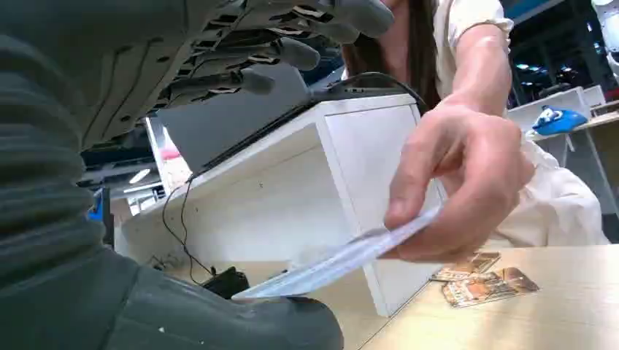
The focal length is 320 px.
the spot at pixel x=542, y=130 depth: 67 inches.
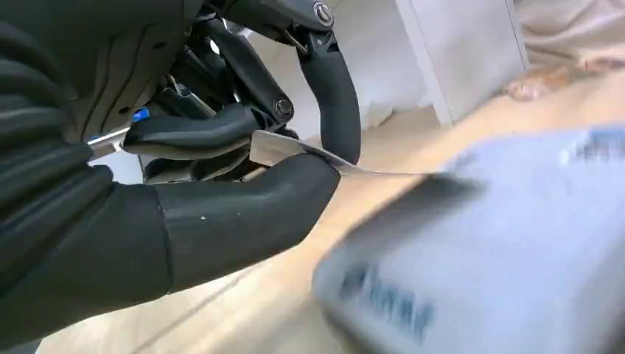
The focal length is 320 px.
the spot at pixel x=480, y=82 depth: 15 inches.
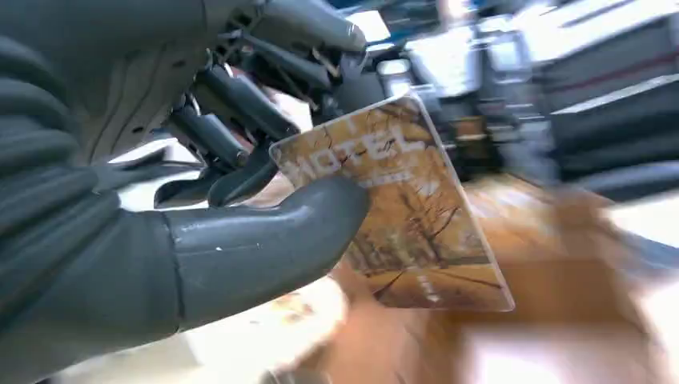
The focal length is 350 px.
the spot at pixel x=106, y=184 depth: 16 inches.
